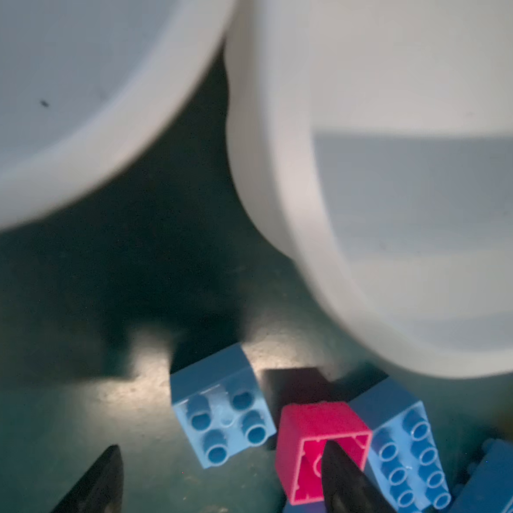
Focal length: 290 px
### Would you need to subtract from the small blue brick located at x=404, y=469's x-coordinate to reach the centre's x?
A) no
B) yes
B

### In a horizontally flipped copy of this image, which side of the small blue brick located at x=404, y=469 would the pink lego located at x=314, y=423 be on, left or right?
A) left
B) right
B

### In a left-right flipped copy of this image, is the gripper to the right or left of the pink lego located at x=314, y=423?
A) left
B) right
B

